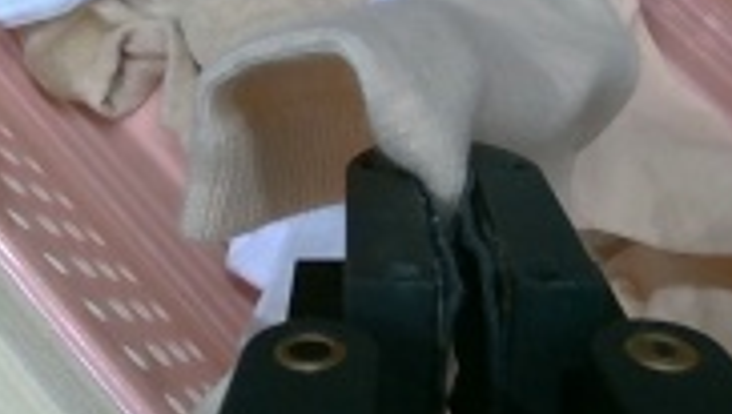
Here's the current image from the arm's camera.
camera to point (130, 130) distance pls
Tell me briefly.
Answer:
In camera coordinates, point (130, 130) has a depth of 283 mm.
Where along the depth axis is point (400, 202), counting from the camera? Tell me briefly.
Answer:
Point (400, 202) appears at a camera distance of 97 mm.
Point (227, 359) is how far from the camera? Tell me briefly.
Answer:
Point (227, 359) appears at a camera distance of 266 mm.
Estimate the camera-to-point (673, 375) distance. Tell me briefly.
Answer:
From where the picture was taken, point (673, 375) is about 71 mm away.
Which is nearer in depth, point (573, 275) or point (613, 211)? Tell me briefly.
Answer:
Checking point (573, 275) against point (613, 211), the one with less depth is point (573, 275).
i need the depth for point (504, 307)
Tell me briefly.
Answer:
The depth of point (504, 307) is 81 mm.
